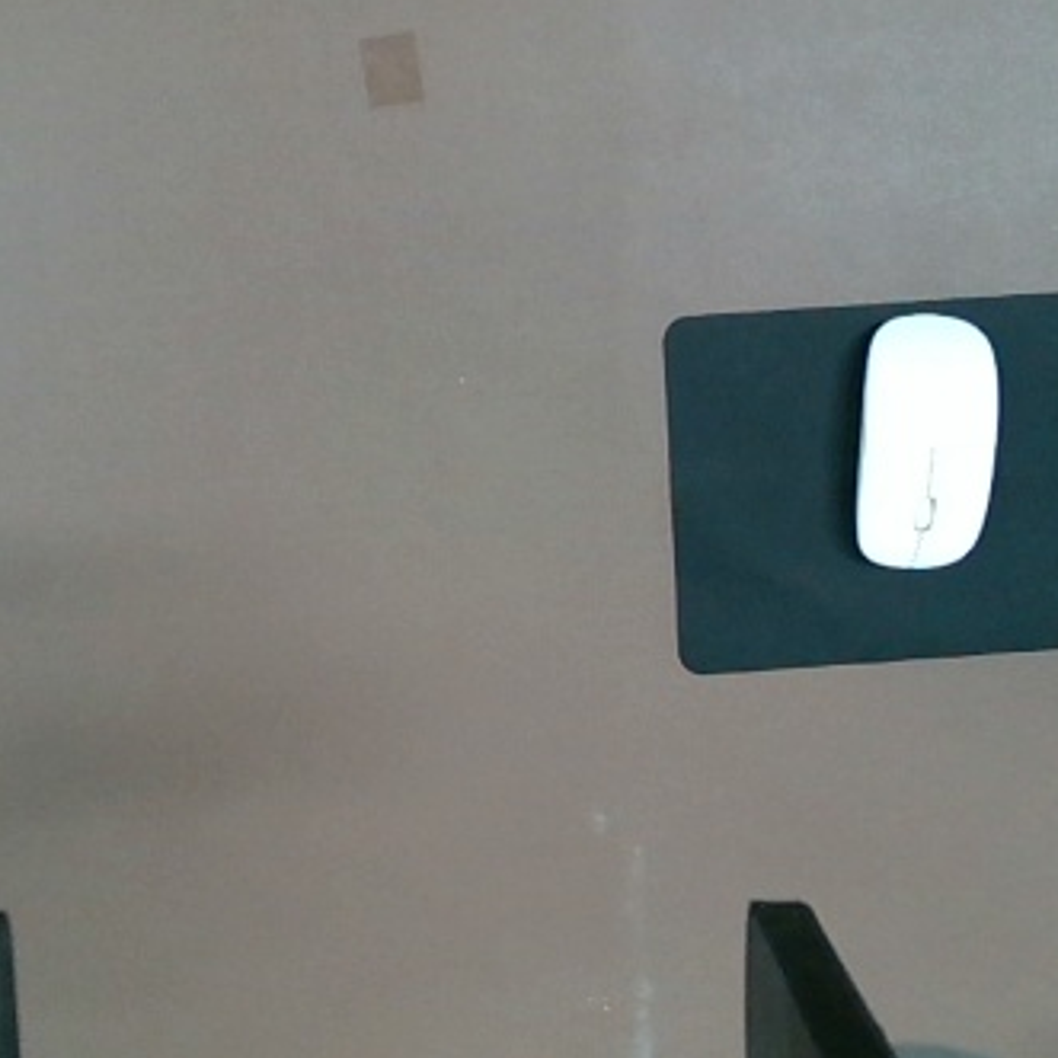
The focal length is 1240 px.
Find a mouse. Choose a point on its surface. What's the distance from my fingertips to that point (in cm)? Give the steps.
Where the fingertips would meet: pixel (386, 929), depth ~ 16.4 cm
Mouse: pixel (934, 375), depth ~ 53.4 cm
Forward = object depth - fingertip depth = 53.4 - 16.4 = 37.0 cm
Right of the fingertips ~ 21.4 cm
Down from the fingertips ~ -9.9 cm
Straight-line distance = sqrt(forward**2 + right**2 + down**2) = sqrt(37.0**2 + 21.4**2 + (-9.9)**2) = 43.9 cm
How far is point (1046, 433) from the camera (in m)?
0.56
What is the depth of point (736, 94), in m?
0.54
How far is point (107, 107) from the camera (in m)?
0.53
